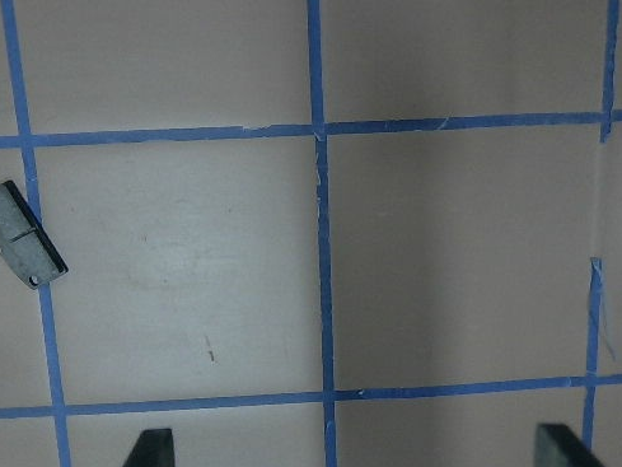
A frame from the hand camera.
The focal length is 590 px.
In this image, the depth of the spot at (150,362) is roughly 52 cm.
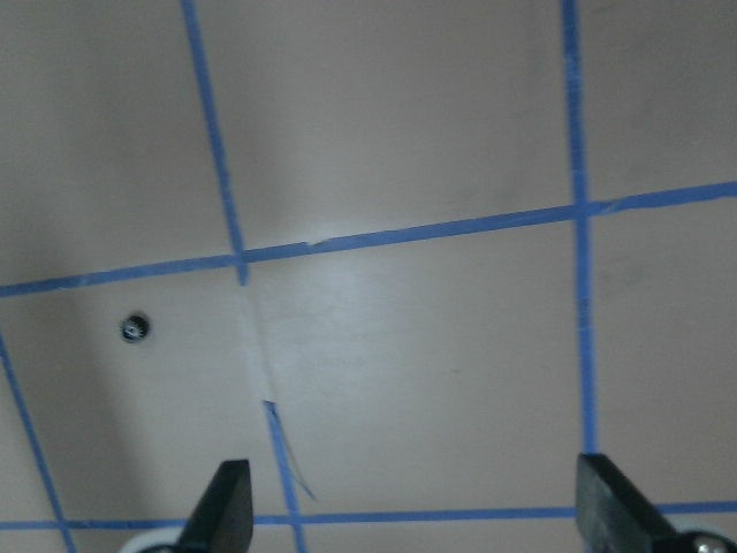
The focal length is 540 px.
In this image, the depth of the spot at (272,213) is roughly 39 cm.
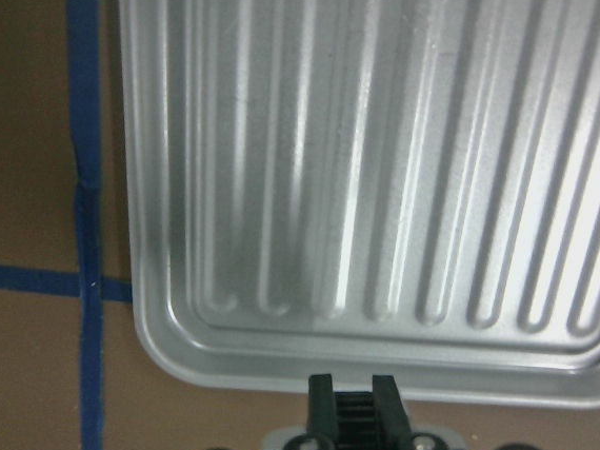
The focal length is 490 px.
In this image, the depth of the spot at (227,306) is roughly 19 cm.
